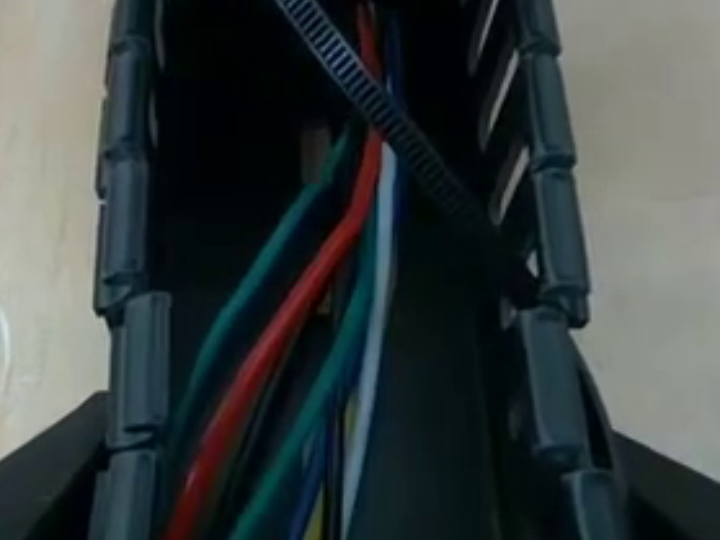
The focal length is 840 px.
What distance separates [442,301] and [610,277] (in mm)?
42

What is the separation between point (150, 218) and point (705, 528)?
0.185ft

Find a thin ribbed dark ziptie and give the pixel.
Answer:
[380, 107]

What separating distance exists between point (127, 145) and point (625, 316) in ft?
0.272

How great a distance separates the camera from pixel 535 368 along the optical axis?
7.8cm

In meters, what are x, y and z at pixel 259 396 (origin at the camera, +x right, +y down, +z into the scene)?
(-0.011, 0.013, 0.088)

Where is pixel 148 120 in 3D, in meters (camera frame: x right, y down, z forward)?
(-0.022, -0.015, 0.085)

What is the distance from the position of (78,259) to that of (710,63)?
115 millimetres

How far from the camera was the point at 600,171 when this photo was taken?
5.68 inches

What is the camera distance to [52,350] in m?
0.122

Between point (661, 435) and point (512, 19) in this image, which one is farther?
point (661, 435)

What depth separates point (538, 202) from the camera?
86 millimetres

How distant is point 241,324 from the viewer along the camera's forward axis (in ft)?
0.302

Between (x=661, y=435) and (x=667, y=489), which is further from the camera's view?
(x=661, y=435)

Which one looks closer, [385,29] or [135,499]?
[135,499]

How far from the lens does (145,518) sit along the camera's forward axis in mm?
69

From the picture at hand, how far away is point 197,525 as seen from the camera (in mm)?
81

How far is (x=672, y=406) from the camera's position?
12.6cm
